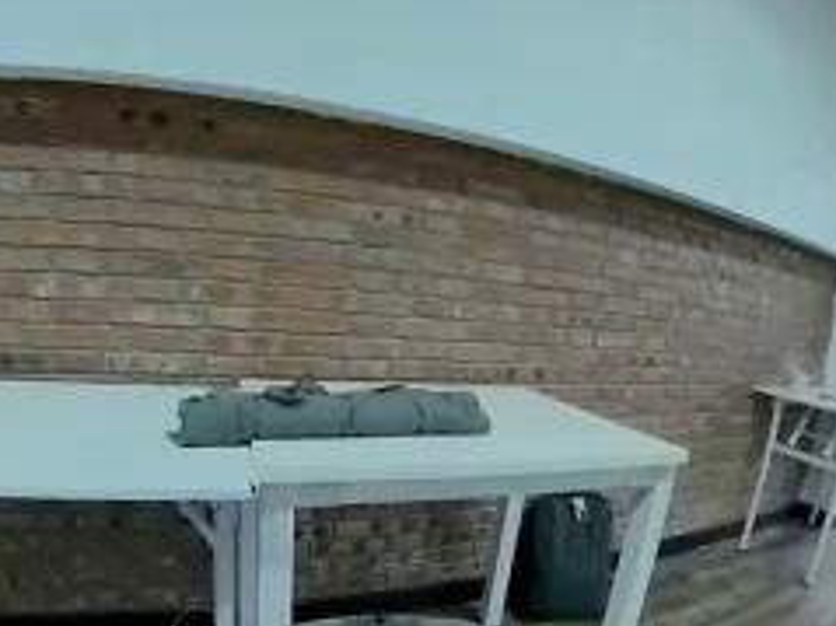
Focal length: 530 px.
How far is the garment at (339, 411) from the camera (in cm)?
90.1
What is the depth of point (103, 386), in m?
1.093
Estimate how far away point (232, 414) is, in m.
0.785
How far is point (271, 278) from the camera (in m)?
1.283
